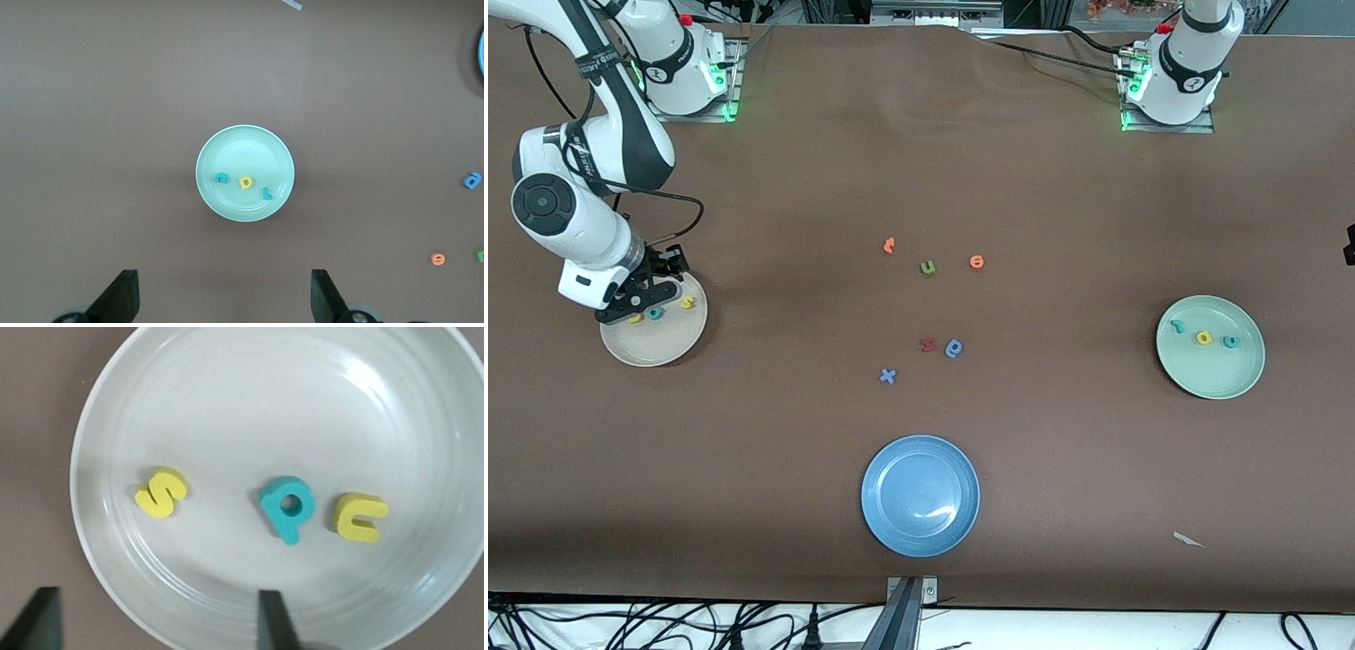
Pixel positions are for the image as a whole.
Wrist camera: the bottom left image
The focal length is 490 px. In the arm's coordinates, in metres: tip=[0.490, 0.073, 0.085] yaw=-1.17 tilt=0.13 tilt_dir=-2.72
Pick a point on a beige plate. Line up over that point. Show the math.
Beige plate: at (292, 383)
Where the gripper would land: (170, 516)
Error right in the image ≈ 0.059 m
Error up in the image ≈ 0.064 m
Image right, in the arm's axes = (cos(yaw), sin(yaw)) = (cos(-1.17), sin(-1.17)) = (0.390, -0.921)
Image up, in the arm's axes = (-sin(yaw), cos(yaw)) = (0.921, 0.390)
Move = error right × image right + error up × image up = 0.059 × (0.390, -0.921) + 0.064 × (0.921, 0.390) = (0.082, -0.029) m
Target = tip + move = (0.490, 0.073) + (0.082, -0.029) = (0.572, 0.044) m
Distance to move = √(0.082² + (-0.029)²) = 0.087 m
Lined up already (within 0.02 m)? 0.087 ≥ 0.02, so no
